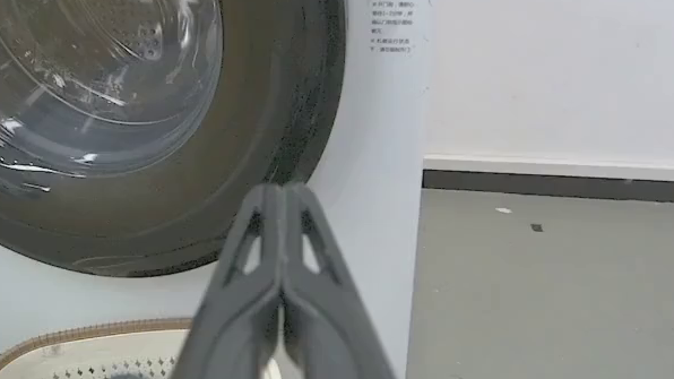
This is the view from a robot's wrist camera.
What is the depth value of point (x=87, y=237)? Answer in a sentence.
From where the picture was taken, point (x=87, y=237) is about 20.1 in away.

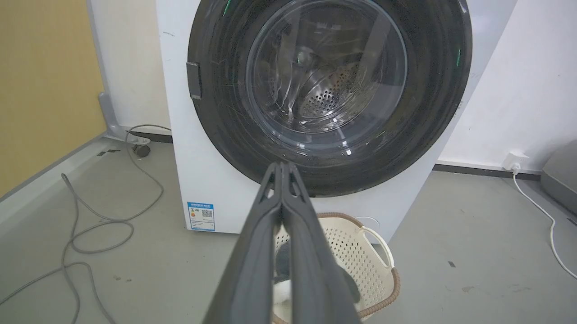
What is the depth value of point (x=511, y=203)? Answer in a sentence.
From where the picture was taken, point (x=511, y=203) is about 39.3 in away.

